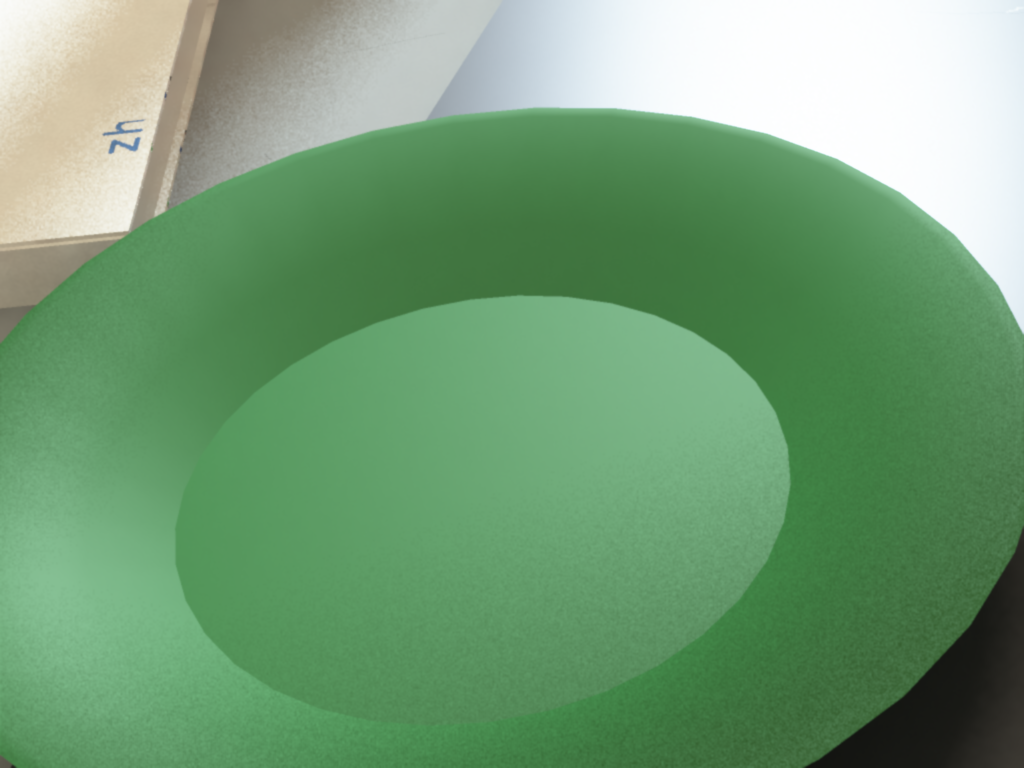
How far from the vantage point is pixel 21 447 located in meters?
0.362

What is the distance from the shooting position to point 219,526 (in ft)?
1.170

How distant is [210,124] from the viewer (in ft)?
1.518

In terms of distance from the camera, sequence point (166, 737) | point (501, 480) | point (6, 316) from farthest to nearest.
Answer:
point (6, 316), point (501, 480), point (166, 737)

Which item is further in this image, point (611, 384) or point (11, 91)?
point (11, 91)

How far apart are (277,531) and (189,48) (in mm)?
163

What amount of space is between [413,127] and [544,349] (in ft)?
0.195

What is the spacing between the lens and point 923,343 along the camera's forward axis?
351mm

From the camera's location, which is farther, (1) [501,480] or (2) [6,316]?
(2) [6,316]

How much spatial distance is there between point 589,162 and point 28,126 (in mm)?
122

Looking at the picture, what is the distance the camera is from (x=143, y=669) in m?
0.326

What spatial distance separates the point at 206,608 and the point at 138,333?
6.4 cm

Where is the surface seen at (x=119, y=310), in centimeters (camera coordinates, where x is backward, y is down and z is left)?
(-38.7, -1.3, 7.0)

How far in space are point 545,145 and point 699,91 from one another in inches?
2.02

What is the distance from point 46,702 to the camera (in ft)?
1.033

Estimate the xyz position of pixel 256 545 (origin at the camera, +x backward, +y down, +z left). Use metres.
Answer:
(-0.352, 0.026, 0.041)

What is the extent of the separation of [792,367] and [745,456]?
0.81 inches

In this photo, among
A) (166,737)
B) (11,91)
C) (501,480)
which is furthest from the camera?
(11,91)

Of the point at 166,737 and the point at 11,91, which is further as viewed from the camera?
the point at 11,91

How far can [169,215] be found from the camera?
15.82 inches

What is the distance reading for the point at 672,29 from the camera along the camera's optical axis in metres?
0.463

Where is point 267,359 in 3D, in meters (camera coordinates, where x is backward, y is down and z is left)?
(-0.386, -0.004, 0.044)

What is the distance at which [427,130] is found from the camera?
0.412m
